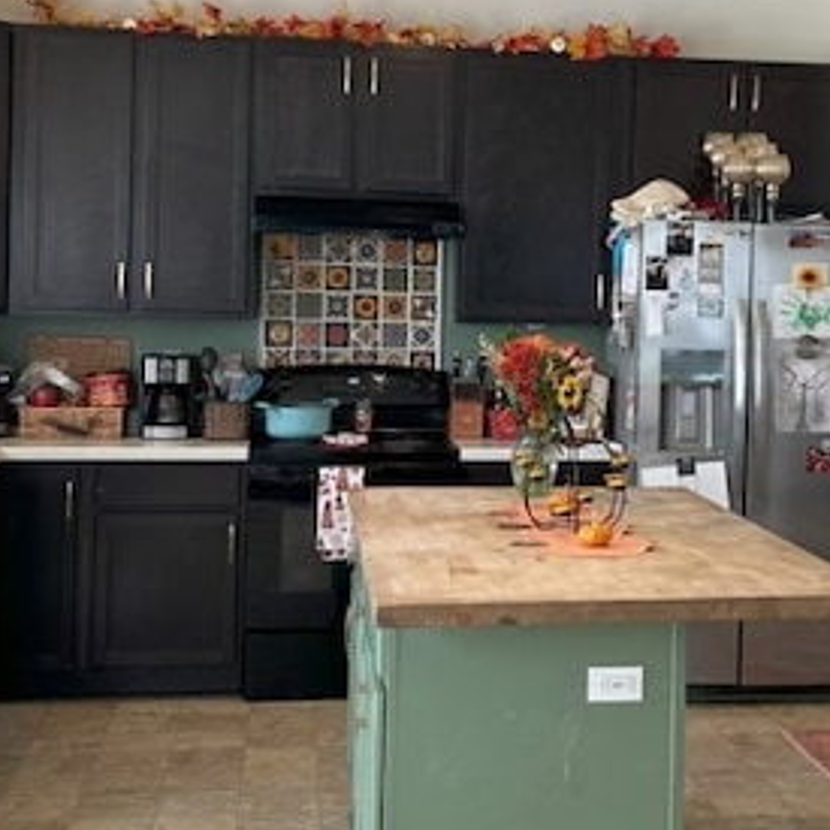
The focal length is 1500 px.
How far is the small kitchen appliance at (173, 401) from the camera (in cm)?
571.5
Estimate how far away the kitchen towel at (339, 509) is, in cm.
538.3
